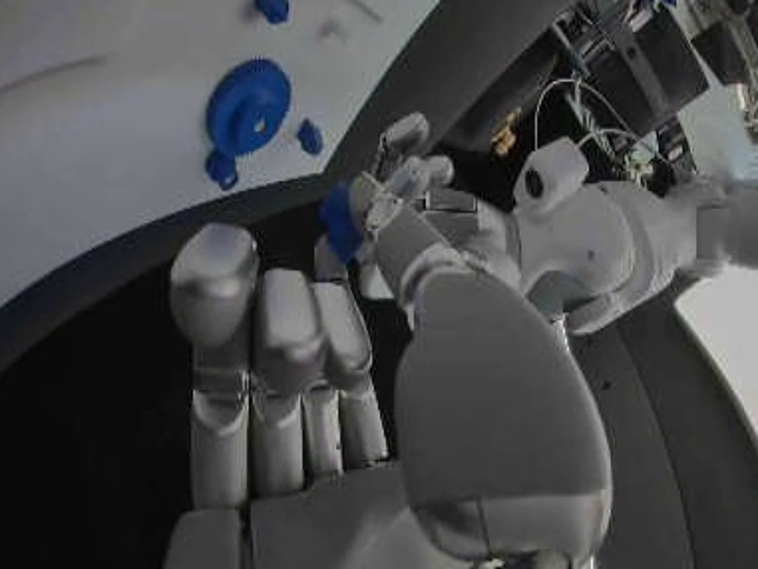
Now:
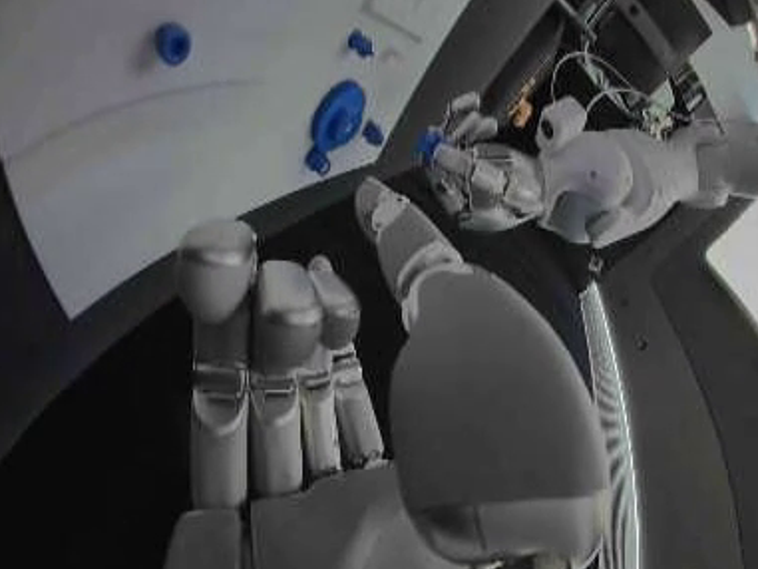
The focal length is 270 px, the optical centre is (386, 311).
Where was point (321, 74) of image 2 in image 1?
[213, 43]
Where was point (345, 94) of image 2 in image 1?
[256, 78]
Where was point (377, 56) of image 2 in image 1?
[308, 30]
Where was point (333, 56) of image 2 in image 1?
[232, 18]
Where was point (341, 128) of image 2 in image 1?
[247, 125]
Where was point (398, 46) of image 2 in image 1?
[344, 22]
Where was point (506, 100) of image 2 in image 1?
[490, 125]
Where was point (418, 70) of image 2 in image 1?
[377, 62]
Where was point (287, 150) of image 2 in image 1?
[174, 152]
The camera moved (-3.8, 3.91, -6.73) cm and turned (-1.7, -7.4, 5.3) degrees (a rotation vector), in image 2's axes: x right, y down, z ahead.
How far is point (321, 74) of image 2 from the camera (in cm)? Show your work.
Same point in image 1: (213, 43)
Lens distortion: too large to triangulate
Estimated depth: about 17.2 cm
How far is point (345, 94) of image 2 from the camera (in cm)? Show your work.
Same point in image 1: (256, 78)
Lens distortion: too large to triangulate
Estimated depth: about 19.7 cm
